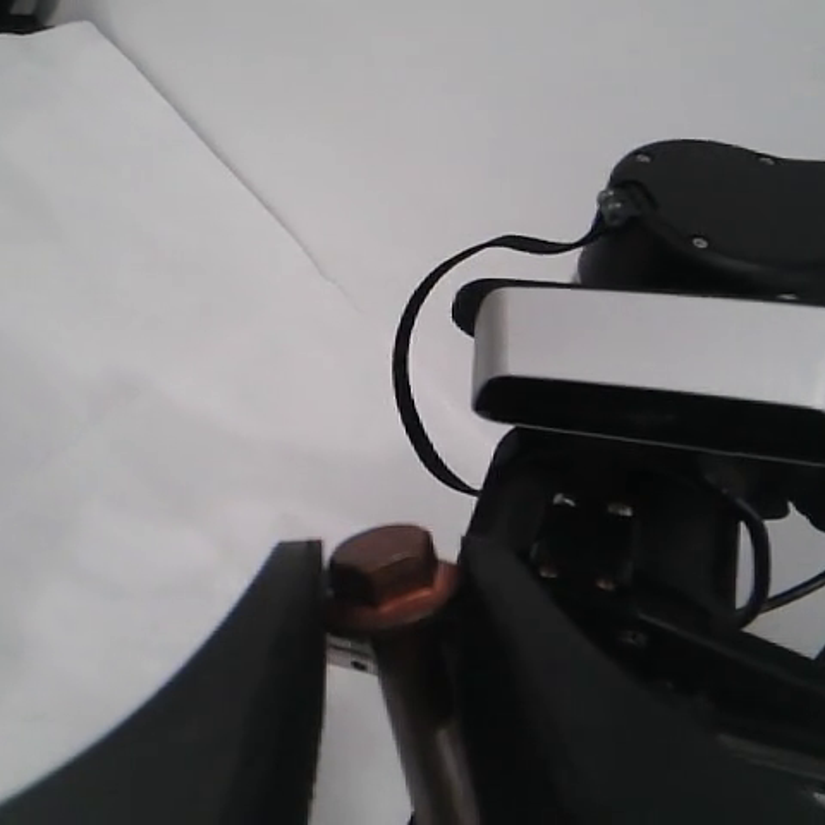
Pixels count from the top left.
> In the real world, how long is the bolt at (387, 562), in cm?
1.4
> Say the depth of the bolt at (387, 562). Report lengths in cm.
10.6
